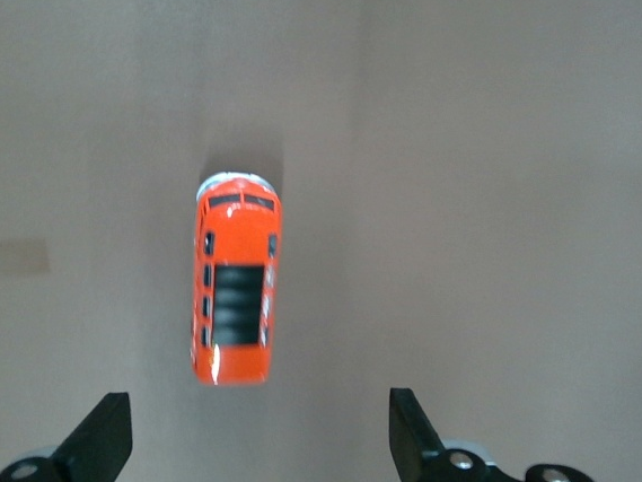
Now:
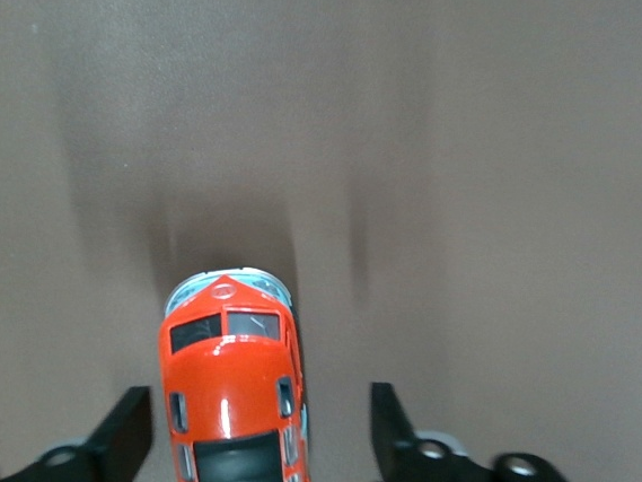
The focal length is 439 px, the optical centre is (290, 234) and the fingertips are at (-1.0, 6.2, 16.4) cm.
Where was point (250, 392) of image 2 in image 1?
[253, 238]
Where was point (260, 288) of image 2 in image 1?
[262, 185]
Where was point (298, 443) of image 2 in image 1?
[274, 276]
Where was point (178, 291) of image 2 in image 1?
[208, 180]
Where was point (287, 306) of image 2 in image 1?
[277, 198]
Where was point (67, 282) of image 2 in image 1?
[131, 164]
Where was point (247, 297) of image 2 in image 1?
[255, 188]
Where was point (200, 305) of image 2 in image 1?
[226, 188]
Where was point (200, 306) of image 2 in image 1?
[226, 189]
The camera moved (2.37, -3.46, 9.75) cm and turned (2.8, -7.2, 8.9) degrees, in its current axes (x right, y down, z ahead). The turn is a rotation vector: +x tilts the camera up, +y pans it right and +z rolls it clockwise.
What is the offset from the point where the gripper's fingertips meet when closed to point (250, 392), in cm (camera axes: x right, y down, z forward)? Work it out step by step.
In image 1: (253, 238)
Lens distortion: small
With the camera's turn undone = (253, 238) rotated by (-2.8, 7.2, -8.9) degrees = (311, 261)
Parallax in y = 261 − 392 = -131 px
Pixels from centre = 261 − 234 = 27 px
Depth = (focal length × move down − pixels from centre × move ahead) ÷ parallax = (439 × (-3.46) − 27 × 9.75) ÷ (-131) = (-1518.94 − 263.25) ÷ (-131) = -1782.19 ÷ (-131) = 13.6 cm
Right of the camera = (x − centre x) × depth ÷ focal length = (250 − 290) × 13.6 ÷ 439 = -1.2 cm
Down from the camera = (y − centre y) × depth ÷ focal length = (392 − 234) × 13.6 ÷ 439 = 4.9 cm
From the fingertips = (right, down, depth) − fingertips = (-1.2, 4.9, 13.6) − (-1.0, 6.2, 16.4) = (-0.2, -1.3, -2.8) cm
Would the fingertips close on that exact spot? maybe
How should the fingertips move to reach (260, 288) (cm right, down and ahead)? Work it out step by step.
In image 1: (262, 185)
Lens distortion: small
With the camera's turn undone = (262, 185) rotated by (-2.8, 7.2, -8.9) degrees = (311, 207)
Parallax in y = 207 − 288 = -81 px
Pixels from centre = 207 − 234 = -27 px
Depth = (focal length × move down − pixels from centre × move ahead) ÷ parallax = (439 × (-3.46) − (-27) × 9.75) ÷ (-81) = (-1518.94 − (-263.25)) ÷ (-81) = -1255.69 ÷ (-81) = 15.5 cm
Right of the camera = (x − centre x) × depth ÷ focal length = (260 − 290) × 15.5 ÷ 439 = -1.1 cm
Down from the camera = (y − centre y) × depth ÷ focal length = (288 − 234) × 15.5 ÷ 439 = 1.9 cm
From the fingertips = (right, down, depth) − fingertips = (-1.1, 1.9, 15.5) − (-1.0, 6.2, 16.4) = (-0.1, -4.3, -0.9) cm
Would the fingertips close on that exact spot? no
